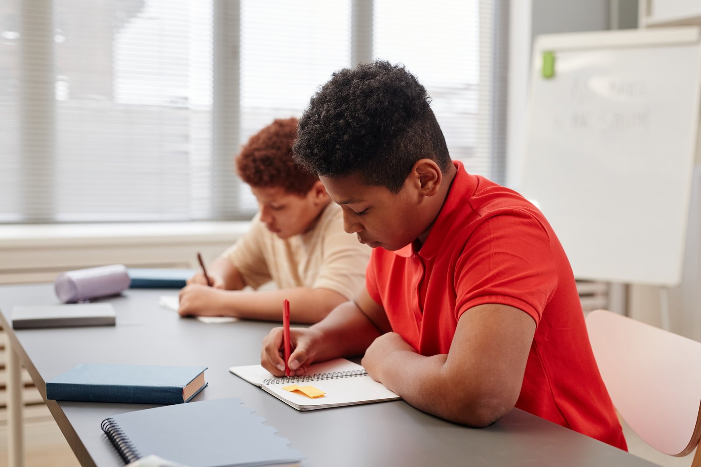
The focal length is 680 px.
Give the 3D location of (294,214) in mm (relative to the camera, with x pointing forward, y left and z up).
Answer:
(1745, 145, 48)

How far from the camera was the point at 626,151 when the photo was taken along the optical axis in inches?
111

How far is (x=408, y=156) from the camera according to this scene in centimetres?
98

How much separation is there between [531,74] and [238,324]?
7.77ft

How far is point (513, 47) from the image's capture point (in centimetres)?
349

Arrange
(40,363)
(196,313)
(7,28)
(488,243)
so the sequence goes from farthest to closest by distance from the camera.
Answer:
(7,28), (196,313), (40,363), (488,243)

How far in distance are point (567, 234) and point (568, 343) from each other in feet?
6.68

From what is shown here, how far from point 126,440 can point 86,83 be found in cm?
239

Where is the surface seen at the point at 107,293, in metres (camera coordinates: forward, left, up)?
(1.85, 0.66, -0.16)

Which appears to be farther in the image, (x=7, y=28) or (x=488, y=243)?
(x=7, y=28)

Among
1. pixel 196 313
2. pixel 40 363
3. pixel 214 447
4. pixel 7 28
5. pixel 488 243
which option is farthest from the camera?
pixel 7 28

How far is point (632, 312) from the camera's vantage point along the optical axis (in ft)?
10.8

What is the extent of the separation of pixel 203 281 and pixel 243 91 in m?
1.46

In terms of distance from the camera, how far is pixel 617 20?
11.0 feet

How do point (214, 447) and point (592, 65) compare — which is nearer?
point (214, 447)

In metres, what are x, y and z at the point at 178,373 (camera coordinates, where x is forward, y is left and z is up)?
(1.01, 0.26, -0.21)

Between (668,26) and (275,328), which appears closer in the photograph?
(275,328)

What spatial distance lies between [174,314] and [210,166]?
1528mm

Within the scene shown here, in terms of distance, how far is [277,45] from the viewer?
10.3 ft

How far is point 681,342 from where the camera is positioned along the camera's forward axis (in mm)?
1192

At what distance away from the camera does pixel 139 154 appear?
116 inches

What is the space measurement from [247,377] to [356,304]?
324 mm

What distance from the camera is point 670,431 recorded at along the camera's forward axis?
119 cm
